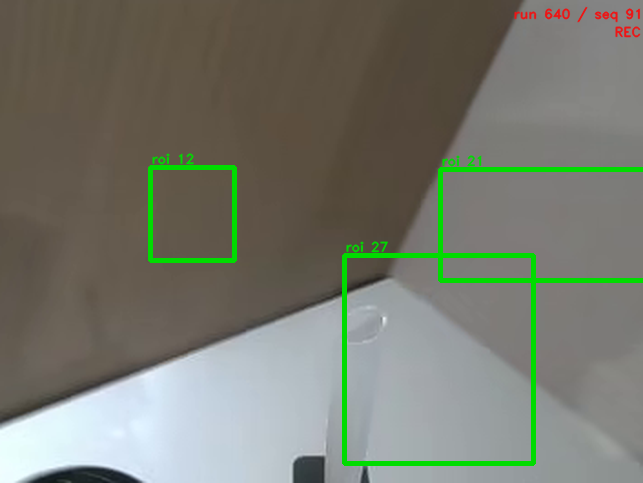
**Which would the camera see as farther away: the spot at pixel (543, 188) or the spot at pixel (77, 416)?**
the spot at pixel (543, 188)

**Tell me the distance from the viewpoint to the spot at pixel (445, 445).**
639 mm

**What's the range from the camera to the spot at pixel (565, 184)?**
676 mm

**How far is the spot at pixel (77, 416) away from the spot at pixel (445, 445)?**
331 mm

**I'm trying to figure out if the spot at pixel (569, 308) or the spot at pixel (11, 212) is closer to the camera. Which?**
the spot at pixel (11, 212)

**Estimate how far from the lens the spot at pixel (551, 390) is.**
714 mm

